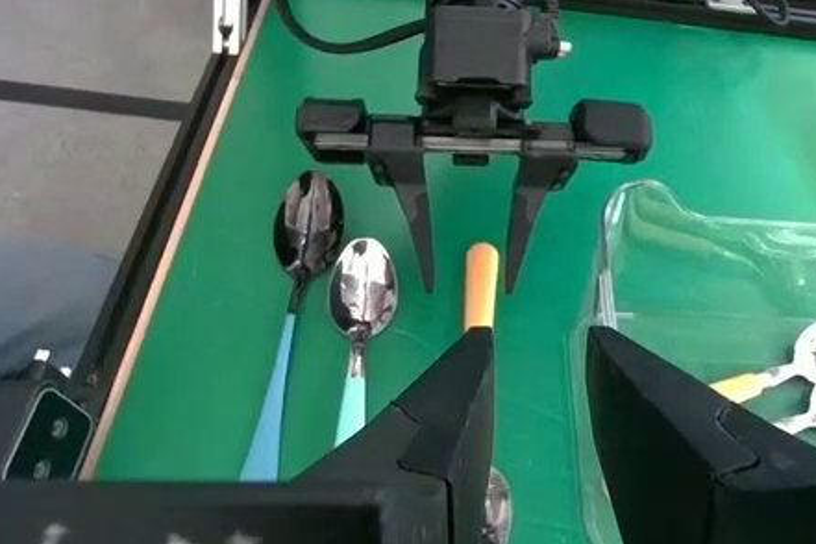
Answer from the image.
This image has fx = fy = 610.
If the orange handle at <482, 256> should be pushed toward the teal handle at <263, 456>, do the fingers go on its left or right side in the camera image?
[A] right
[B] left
[A] right
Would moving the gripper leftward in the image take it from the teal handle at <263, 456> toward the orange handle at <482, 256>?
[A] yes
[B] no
[B] no
